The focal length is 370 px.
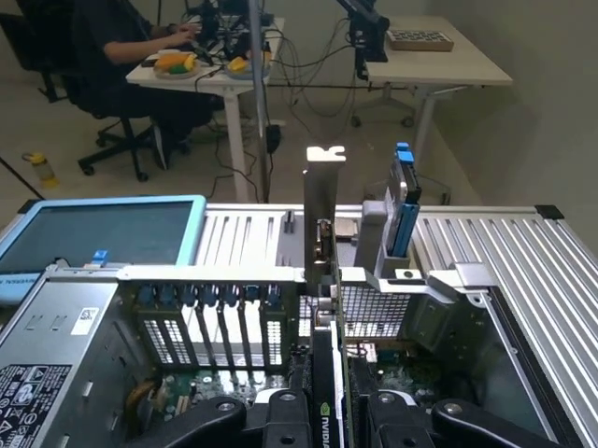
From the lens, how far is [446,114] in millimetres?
2641

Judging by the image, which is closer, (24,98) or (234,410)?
(234,410)

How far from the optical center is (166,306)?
0.354 m

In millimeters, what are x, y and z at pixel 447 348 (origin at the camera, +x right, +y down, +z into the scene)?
(155, 125, 380)

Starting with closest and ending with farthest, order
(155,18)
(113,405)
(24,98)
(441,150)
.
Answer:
(113,405), (441,150), (155,18), (24,98)

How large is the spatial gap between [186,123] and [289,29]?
1488 mm

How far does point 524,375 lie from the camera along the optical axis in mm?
265

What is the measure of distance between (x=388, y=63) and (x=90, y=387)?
5.719ft

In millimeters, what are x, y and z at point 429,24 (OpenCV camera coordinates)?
(772, -1203, 2146)

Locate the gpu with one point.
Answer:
[327, 414]

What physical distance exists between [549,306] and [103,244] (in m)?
0.664

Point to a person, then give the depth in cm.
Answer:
(122,42), 174.8 cm

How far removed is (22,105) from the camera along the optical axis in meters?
3.086

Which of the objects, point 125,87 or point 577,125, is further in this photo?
point 125,87

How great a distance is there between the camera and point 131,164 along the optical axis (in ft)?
7.846

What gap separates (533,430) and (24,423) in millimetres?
342

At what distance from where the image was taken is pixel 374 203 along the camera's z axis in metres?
0.458

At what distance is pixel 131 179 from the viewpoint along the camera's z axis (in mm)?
2260

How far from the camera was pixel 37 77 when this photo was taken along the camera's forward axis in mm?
3274
